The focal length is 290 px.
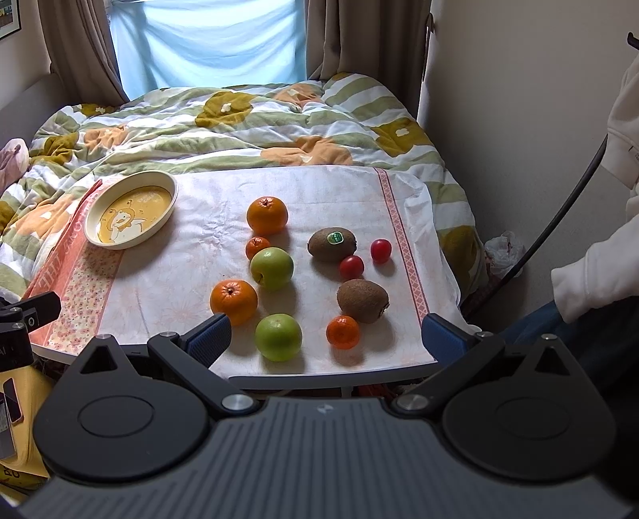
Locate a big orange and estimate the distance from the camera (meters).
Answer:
(266, 216), 0.421 meters

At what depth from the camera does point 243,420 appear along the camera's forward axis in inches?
1.98

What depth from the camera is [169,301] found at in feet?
1.19

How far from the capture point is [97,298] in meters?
0.35

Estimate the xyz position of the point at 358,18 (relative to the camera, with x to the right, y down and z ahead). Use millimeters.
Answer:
(156, -1017, 1038)

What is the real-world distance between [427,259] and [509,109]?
0.73 m

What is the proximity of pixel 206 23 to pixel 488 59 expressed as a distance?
4.585 ft

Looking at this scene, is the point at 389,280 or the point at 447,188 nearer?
the point at 389,280

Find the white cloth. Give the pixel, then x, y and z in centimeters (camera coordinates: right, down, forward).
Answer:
(200, 256), at (-18.3, 1.5, 41.8)

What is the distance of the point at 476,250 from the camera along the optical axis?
71.4cm

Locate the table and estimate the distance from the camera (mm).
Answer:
(280,377), 291 mm

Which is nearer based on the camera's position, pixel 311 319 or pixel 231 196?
pixel 311 319

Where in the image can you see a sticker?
(336,237)

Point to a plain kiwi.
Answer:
(362,300)

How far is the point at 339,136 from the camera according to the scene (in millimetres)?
940

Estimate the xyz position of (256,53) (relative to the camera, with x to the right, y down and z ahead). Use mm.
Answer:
(-367, -1061, 1369)

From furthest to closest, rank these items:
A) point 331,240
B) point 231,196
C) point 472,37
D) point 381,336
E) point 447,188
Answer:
1. point 472,37
2. point 447,188
3. point 231,196
4. point 331,240
5. point 381,336

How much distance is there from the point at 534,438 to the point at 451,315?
0.29 m

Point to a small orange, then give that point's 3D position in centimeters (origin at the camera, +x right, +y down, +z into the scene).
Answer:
(342, 331), at (2.2, 9.6, 32.1)

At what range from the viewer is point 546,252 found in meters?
0.66

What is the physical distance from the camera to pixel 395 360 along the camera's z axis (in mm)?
325

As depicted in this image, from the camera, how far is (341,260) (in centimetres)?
40.7

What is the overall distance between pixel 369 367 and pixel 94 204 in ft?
1.81
